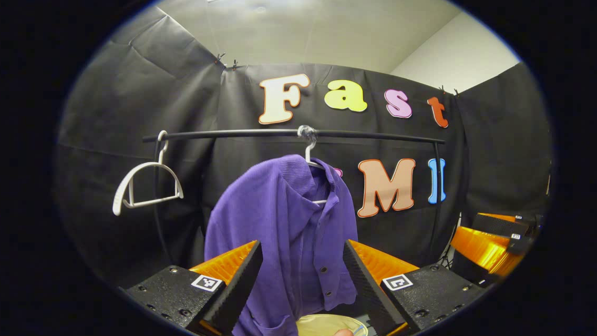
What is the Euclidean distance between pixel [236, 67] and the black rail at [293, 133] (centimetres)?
The Euclidean distance from pixel [236, 67] to the black rail at [293, 133] measures 89.6 cm.
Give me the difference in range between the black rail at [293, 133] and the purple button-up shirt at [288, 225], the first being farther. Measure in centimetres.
Measured from the camera, the black rail at [293, 133] sits behind the purple button-up shirt at [288, 225] by 9.5 cm.
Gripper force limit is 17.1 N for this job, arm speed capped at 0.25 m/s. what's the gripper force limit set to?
17.1 N
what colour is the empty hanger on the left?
white
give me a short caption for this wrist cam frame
A garment hangs from a rail between two gripper fingers, with an empty hanger to the left and colourful letters on the black backdrop.
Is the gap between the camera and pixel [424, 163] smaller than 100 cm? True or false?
true
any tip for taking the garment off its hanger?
Grip the fabric gently near the collar and ease one shoulder off at a time so the hanger doesn't get yanked off the rail.
